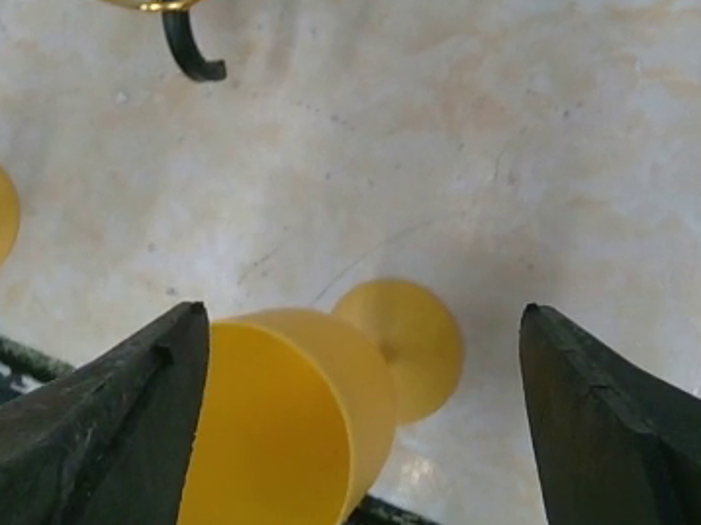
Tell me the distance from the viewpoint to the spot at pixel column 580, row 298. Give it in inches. 14.4 inches
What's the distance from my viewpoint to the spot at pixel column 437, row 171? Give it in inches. 15.2 inches
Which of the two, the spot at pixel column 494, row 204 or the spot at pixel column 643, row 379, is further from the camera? the spot at pixel column 494, row 204
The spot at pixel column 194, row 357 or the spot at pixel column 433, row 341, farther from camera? the spot at pixel column 433, row 341
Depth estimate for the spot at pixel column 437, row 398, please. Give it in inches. 15.6 inches
